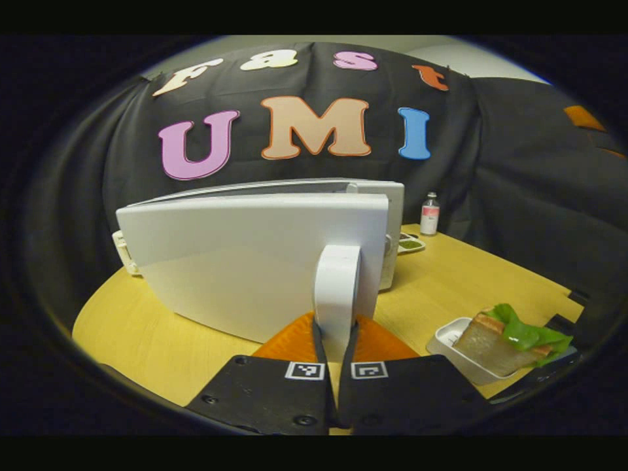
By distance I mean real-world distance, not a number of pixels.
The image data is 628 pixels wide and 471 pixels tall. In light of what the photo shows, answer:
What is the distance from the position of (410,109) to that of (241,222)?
0.838 metres

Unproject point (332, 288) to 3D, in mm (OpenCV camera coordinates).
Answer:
(10, 32, 108)

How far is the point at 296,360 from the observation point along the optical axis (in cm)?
8.0

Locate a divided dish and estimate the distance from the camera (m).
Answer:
[409, 244], 0.576 m

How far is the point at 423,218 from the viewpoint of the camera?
0.676 m

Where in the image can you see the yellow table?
(179, 353)

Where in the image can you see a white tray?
(455, 343)

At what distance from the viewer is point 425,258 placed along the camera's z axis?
0.497 metres

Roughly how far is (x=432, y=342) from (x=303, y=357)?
0.219 meters

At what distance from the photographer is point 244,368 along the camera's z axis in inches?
2.63

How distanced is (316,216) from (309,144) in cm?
59.6

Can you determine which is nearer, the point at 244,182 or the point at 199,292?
the point at 199,292

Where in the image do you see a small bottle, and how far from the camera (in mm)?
(430, 214), 650 mm

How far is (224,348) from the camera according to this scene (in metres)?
0.238

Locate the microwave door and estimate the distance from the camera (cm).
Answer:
[244,255], 15.5 cm

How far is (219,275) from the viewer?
0.576 ft

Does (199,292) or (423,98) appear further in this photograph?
(423,98)

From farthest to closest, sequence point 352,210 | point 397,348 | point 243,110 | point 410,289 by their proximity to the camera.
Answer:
1. point 243,110
2. point 410,289
3. point 352,210
4. point 397,348

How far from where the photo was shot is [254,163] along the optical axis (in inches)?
24.29

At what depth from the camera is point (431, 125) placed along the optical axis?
64.5 centimetres

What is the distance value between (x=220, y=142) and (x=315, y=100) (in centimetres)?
34.9

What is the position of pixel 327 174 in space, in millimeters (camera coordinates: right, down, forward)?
(42, -235, 677)

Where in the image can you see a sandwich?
[496, 340]
